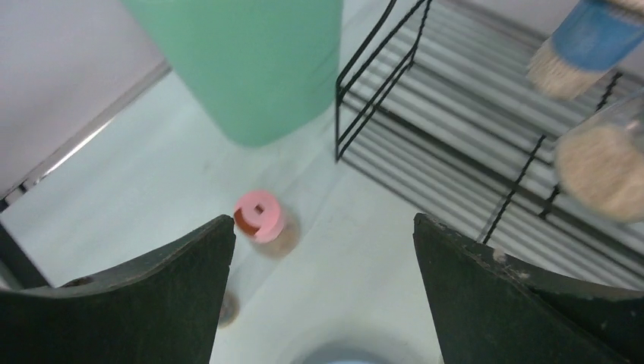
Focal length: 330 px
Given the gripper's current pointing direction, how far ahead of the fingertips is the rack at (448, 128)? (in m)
0.272 metres
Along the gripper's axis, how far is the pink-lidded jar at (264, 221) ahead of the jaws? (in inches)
3.6 inches
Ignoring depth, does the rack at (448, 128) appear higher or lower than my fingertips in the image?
higher
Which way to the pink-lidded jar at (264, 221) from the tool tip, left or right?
left
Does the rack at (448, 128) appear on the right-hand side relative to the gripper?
yes
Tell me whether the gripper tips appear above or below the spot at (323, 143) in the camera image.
below
